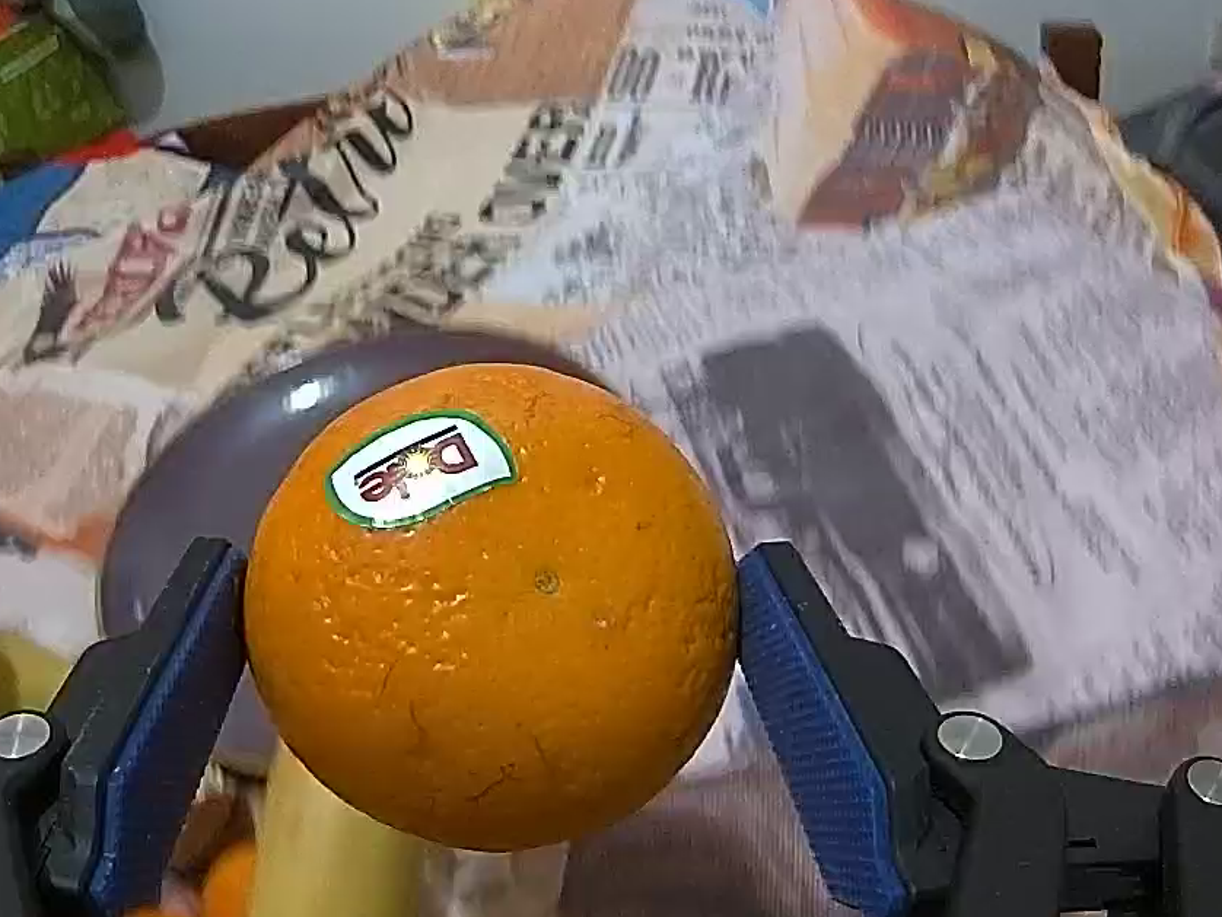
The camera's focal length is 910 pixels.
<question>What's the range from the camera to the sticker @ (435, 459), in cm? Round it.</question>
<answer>10 centimeters.</answer>
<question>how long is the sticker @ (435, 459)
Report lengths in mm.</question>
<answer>20 millimeters.</answer>
